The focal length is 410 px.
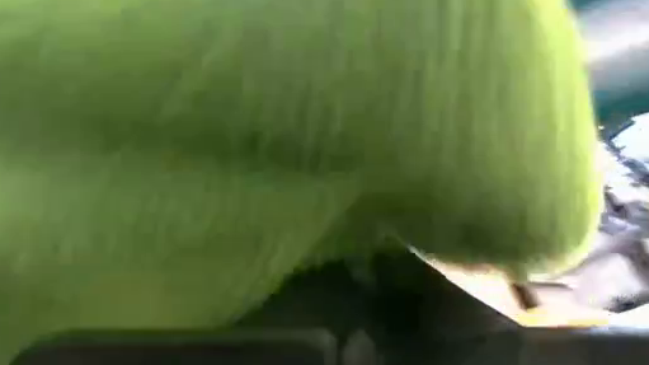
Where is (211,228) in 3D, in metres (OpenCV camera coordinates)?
(-0.019, 0.008, 0.069)

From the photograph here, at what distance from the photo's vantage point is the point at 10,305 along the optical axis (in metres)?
0.068

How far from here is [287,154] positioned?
0.068m

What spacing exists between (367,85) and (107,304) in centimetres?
5.8

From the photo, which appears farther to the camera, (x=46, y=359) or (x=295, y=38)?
(x=295, y=38)

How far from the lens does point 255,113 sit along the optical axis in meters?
0.065

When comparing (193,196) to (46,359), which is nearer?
(46,359)

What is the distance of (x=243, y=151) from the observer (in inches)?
2.65

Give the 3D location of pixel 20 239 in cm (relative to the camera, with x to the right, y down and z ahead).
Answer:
(-5.0, 0.9, 6.7)

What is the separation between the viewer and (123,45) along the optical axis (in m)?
0.062

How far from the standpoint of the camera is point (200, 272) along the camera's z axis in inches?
2.79

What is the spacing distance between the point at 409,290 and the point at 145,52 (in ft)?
0.188

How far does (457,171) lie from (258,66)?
0.037 m

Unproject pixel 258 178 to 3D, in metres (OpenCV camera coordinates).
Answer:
(-0.011, -0.001, 0.070)

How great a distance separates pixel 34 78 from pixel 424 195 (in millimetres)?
65

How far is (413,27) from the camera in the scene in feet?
0.208

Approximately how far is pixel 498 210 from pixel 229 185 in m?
0.047

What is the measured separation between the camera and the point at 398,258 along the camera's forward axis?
0.266 feet

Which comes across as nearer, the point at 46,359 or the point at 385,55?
the point at 46,359

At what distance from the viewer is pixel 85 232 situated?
0.224 ft

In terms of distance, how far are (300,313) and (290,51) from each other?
4.0 cm
